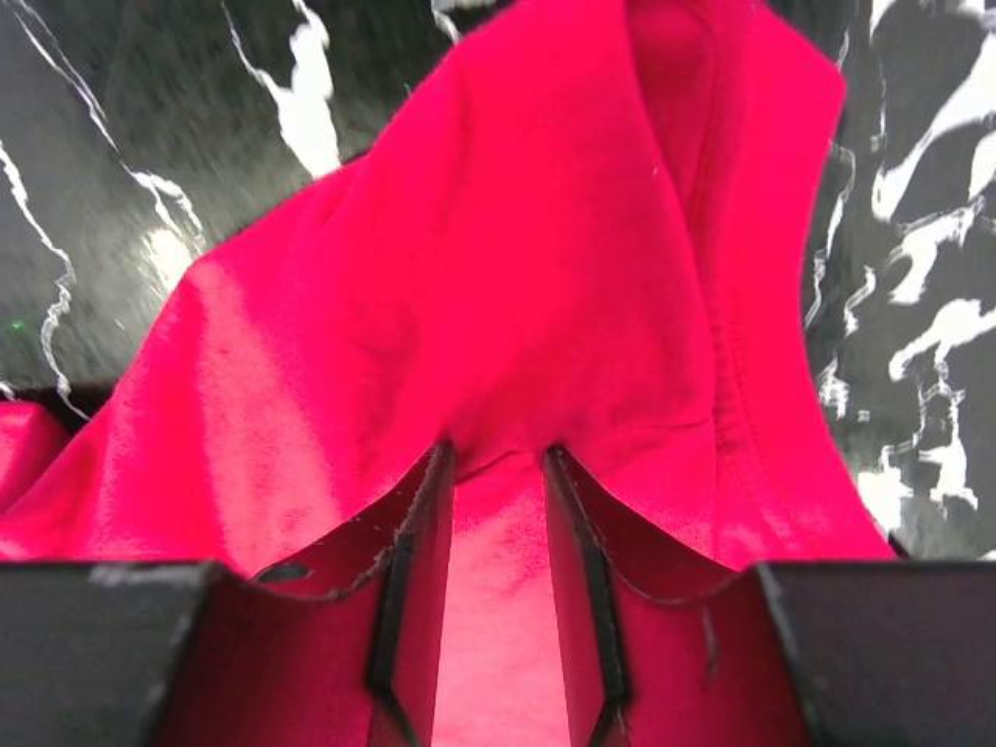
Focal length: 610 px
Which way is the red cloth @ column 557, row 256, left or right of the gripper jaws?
right
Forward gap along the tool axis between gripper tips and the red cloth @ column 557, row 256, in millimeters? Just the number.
16
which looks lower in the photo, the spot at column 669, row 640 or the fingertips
the spot at column 669, row 640
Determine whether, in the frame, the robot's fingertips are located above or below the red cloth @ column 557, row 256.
below
